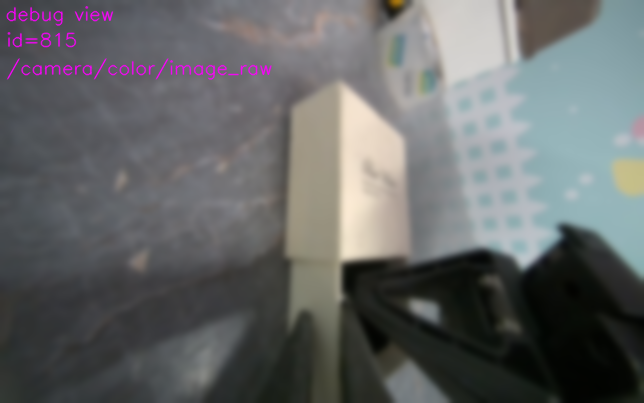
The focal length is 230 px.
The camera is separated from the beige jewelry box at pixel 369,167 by 12.4 cm.
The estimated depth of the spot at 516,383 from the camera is 8.5 cm.
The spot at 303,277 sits 10.7 cm from the camera.
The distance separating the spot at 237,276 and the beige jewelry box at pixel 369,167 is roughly 8.2 cm.
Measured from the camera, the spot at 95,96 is 6.9 cm away.
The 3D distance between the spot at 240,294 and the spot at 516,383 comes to 11.1 cm.
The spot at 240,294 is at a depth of 9.3 cm.
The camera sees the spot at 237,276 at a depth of 9.4 cm.
